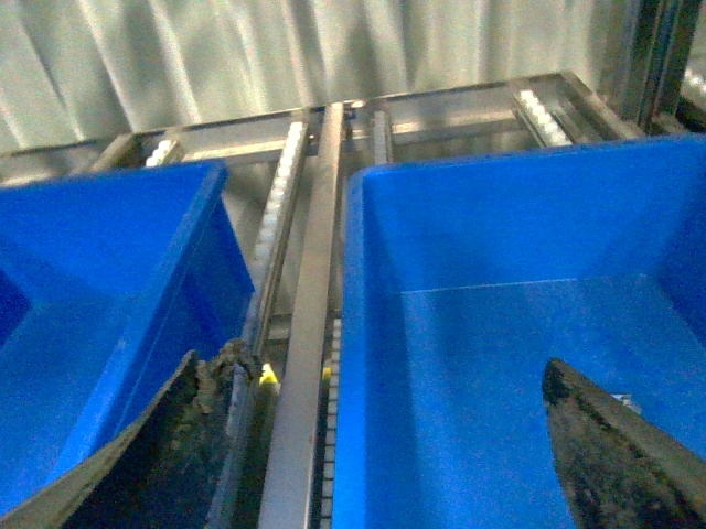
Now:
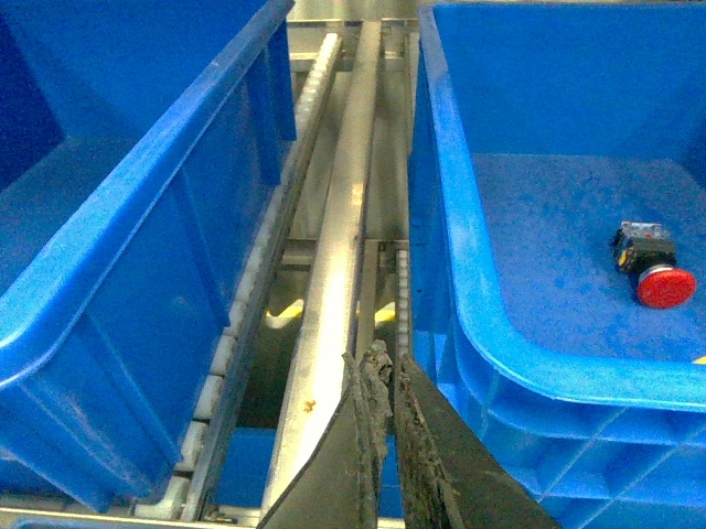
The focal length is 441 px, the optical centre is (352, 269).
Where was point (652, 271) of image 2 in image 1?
hidden
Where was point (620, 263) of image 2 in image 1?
hidden
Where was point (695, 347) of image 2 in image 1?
out of view
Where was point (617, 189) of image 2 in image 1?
[592, 323]
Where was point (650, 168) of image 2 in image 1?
[626, 286]
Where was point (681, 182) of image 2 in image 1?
[660, 304]
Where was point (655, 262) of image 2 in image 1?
hidden
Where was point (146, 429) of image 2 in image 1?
out of view
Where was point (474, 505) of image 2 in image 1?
on the gripper
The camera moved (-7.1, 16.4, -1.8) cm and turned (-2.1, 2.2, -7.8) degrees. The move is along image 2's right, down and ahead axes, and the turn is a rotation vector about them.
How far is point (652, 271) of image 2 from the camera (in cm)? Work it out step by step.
Match in image 1: hidden, so can't triangulate
Depth ≈ 35.5 cm
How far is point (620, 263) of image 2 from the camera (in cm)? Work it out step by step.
Match in image 1: hidden, so can't triangulate
Depth ≈ 39.2 cm
